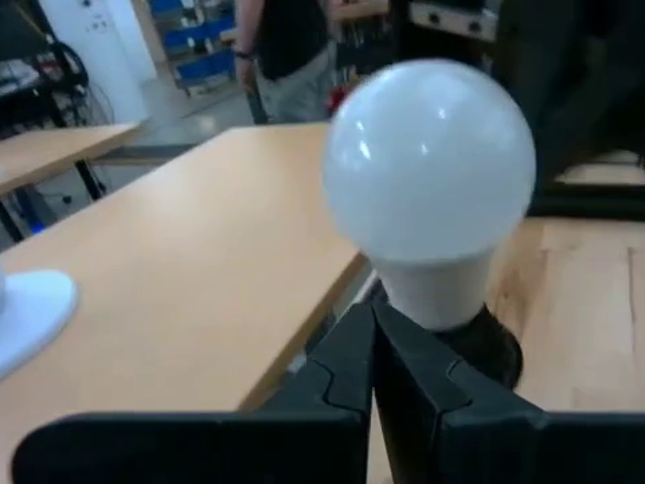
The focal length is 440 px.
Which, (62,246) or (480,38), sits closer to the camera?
(480,38)

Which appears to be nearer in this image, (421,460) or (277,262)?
(421,460)

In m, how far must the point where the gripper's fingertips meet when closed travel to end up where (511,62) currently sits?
0.12

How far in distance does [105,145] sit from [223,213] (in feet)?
2.82

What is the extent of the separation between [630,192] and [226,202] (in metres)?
0.67

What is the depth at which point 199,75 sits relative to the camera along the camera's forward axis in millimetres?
5377

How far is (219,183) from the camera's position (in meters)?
0.97

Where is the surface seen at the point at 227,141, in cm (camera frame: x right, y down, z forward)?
(-27.2, -28.9, 126.4)

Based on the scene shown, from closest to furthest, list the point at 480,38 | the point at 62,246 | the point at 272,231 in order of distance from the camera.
the point at 480,38, the point at 272,231, the point at 62,246

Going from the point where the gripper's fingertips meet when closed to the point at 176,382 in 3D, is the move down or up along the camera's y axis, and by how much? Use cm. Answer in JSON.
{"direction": "down", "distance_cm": 12.8}

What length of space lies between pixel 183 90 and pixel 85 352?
532.6 centimetres

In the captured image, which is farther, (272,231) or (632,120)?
(272,231)

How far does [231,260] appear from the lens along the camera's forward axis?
2.172 ft

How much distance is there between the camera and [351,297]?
565 millimetres

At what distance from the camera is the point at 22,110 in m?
2.15

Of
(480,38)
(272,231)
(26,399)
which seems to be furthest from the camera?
(272,231)

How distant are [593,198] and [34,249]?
3.207ft

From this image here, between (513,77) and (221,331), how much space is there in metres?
0.44

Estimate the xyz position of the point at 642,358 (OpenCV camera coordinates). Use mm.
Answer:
(280, 101, 369)

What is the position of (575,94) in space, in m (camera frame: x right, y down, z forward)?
(0.090, -0.052, 0.151)

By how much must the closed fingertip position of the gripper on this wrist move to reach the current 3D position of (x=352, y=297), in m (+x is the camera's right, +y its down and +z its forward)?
(0.027, 0.053, 0.458)

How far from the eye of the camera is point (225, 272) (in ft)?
2.10

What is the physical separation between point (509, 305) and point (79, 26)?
5.41 meters

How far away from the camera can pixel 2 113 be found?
2077mm

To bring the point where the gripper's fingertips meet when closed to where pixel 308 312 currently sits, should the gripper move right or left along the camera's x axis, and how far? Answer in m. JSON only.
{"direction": "left", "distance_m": 0.029}

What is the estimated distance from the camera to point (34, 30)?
2.04 meters

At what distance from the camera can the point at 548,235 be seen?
1.807 ft
